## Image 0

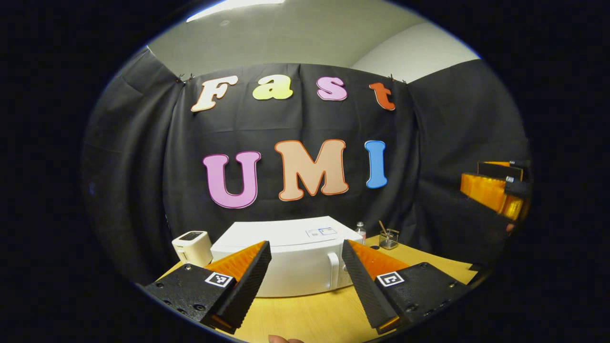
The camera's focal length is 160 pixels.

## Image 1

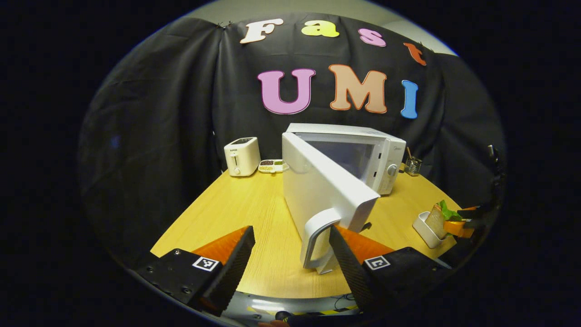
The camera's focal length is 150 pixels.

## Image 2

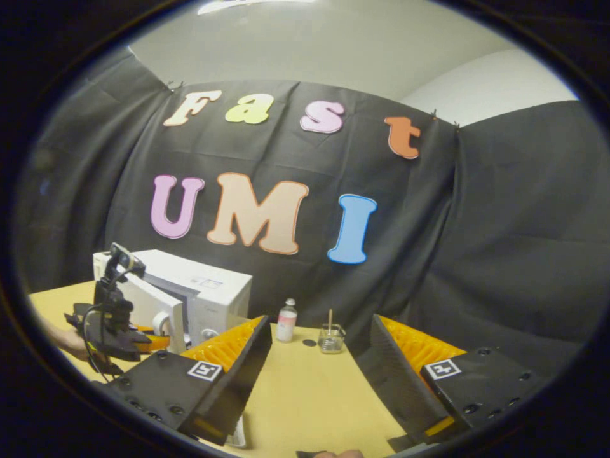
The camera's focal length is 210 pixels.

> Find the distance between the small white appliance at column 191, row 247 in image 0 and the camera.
~38.9 centimetres.
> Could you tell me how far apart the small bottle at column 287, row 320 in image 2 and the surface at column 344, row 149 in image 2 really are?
~77.0 centimetres.
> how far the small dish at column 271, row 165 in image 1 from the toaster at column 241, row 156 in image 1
~15.8 centimetres.
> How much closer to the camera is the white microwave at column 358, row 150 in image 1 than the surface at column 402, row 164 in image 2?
26.2 centimetres.
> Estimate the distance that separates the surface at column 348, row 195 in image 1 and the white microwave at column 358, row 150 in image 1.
~46.6 centimetres.
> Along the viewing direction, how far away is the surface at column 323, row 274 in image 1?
~19.9 centimetres.
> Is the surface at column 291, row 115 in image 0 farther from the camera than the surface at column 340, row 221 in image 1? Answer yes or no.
Yes.
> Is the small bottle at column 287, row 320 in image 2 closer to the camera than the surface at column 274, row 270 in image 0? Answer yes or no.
No.
